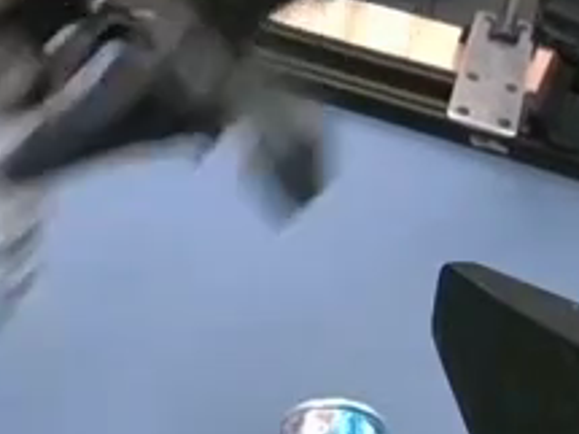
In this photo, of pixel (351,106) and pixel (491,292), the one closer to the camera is pixel (491,292).
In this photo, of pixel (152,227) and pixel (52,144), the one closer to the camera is pixel (52,144).
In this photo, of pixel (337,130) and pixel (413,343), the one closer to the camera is pixel (413,343).
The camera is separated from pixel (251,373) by 502 mm.
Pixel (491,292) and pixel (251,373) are 408 mm apart.
